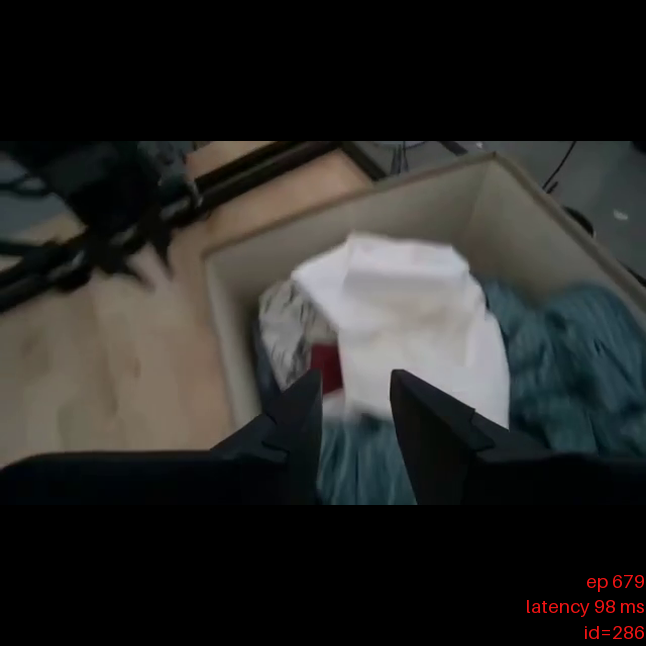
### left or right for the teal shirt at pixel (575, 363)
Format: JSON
{"estimate": "right"}

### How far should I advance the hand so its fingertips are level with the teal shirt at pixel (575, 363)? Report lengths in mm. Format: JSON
{"estimate_mm": 113}

